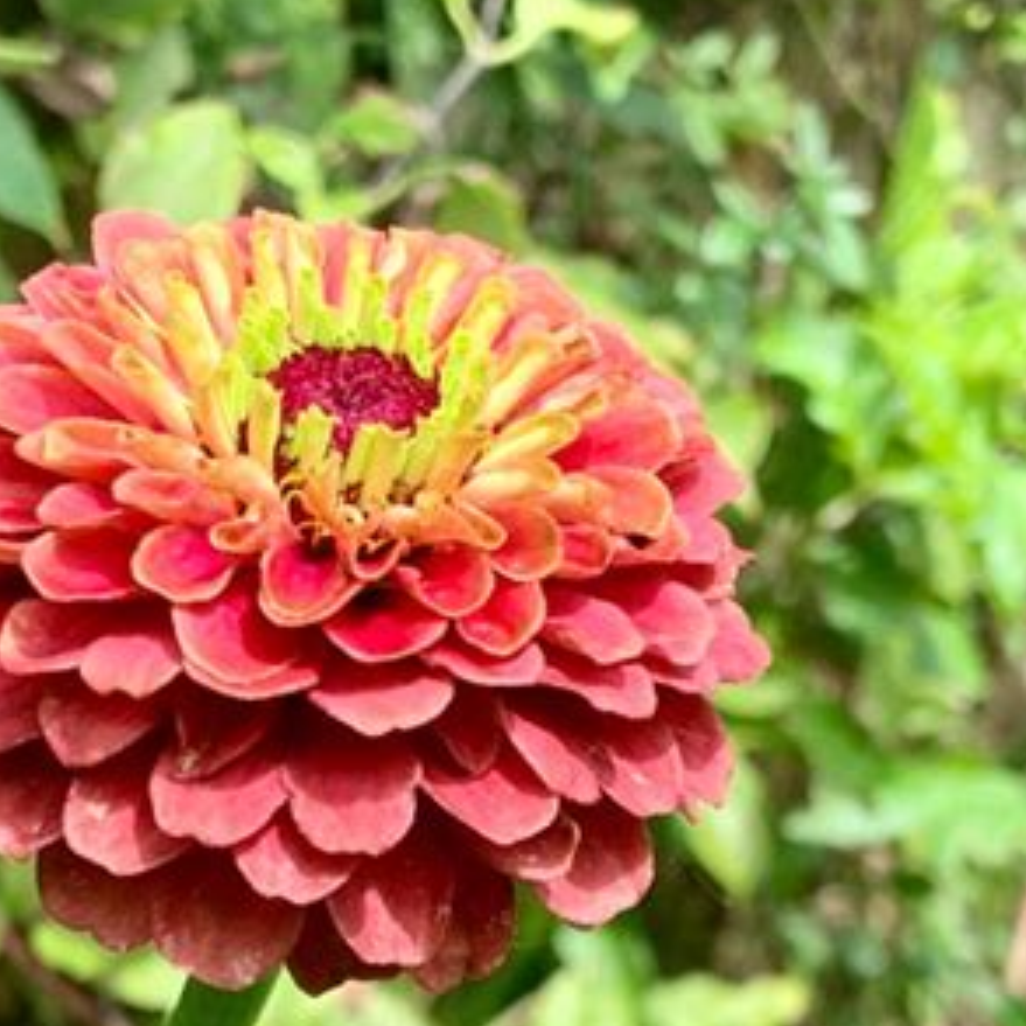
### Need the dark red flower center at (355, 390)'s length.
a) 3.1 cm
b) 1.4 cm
b

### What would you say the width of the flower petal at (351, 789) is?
1.0 cm

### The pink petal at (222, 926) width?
1.1 cm

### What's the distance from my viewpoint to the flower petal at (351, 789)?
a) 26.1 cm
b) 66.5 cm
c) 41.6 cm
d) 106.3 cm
a

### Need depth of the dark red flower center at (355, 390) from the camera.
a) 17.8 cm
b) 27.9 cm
b

